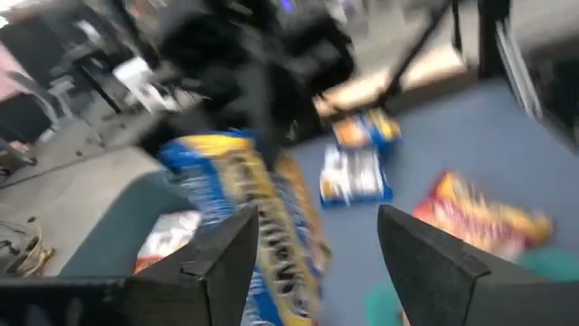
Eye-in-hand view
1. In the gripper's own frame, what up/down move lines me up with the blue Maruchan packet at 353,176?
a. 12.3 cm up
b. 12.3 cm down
b
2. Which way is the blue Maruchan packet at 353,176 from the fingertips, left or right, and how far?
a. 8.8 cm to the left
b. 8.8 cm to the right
b
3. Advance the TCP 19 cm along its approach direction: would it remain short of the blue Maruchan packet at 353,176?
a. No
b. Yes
b
